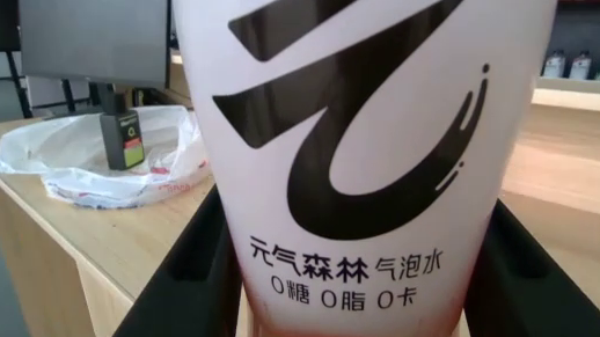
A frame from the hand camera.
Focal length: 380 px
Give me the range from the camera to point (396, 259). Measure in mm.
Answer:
73 mm
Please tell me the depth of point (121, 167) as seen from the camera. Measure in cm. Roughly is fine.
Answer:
69 cm
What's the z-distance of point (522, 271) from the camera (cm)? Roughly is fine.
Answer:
8 cm
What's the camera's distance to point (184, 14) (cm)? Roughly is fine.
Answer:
7 cm
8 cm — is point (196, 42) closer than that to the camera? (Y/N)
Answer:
Y
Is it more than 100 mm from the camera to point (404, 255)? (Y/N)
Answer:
N
